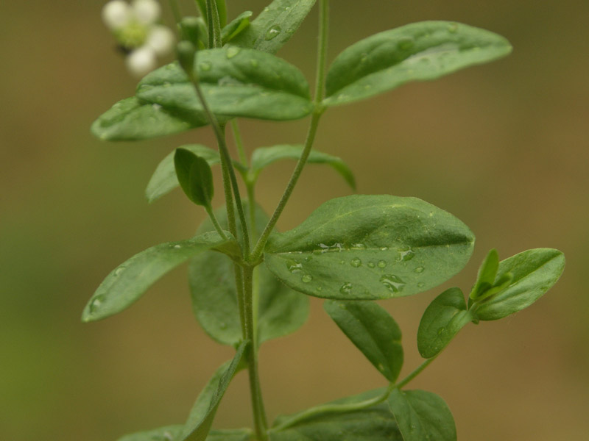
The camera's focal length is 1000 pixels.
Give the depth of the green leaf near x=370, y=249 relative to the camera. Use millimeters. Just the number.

108

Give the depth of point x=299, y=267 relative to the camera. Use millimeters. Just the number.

109

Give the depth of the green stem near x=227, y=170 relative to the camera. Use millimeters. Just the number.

108

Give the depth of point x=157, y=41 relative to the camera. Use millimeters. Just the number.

140

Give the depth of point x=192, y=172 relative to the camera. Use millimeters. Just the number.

106

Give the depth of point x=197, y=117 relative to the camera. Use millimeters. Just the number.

102

